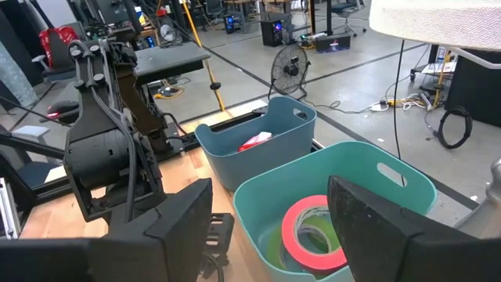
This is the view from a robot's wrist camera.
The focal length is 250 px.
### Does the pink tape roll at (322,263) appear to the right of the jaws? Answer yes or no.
Yes.

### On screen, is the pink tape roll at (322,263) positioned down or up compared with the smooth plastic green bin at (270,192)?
Down.

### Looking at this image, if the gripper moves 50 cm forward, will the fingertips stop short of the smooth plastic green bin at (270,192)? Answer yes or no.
No.

